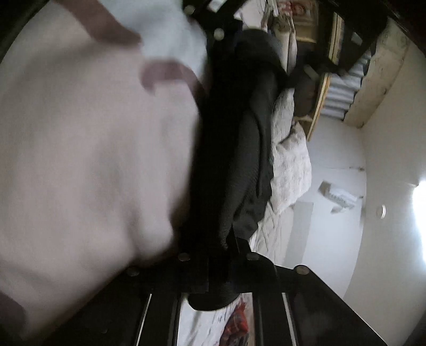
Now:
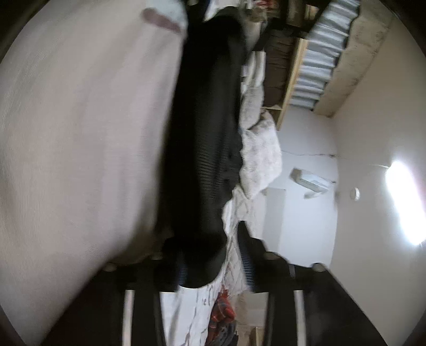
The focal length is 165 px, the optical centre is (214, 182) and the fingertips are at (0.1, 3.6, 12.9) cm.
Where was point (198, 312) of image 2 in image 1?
[212, 330]
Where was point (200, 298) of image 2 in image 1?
[217, 317]
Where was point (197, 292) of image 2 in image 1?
[215, 314]
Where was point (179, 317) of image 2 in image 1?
[193, 340]
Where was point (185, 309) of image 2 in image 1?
[200, 334]
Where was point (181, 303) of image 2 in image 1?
[198, 330]
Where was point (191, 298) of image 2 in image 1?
[208, 321]
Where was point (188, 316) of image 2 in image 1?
[202, 337]
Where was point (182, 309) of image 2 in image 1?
[198, 336]
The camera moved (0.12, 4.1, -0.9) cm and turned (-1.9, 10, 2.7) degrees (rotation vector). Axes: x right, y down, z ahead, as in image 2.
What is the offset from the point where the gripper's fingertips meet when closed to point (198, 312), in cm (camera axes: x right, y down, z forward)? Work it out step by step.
In image 1: (212, 330)
Lens distortion: too large to triangulate
Depth by eye ≈ 26.1 cm
Right of the camera ≈ -3.4 cm
Down from the camera ≈ 26.8 cm
Offset = (right, down, depth) − fingertips = (-3.4, 26.8, 26.1) − (0.1, 3.6, 12.9) = (-3.5, 23.2, 13.2) cm
Between the fingers? no
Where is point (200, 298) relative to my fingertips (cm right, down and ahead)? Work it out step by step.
In image 1: (217, 317)
Lens distortion: too large to triangulate
Depth by eye ≈ 28.5 cm
Right of the camera ≈ -2.9 cm
Down from the camera ≈ 24.5 cm
Offset = (right, down, depth) − fingertips = (-2.9, 24.5, 28.5) − (0.1, 3.6, 12.9) = (-3.0, 20.9, 15.6) cm
Between the fingers? no
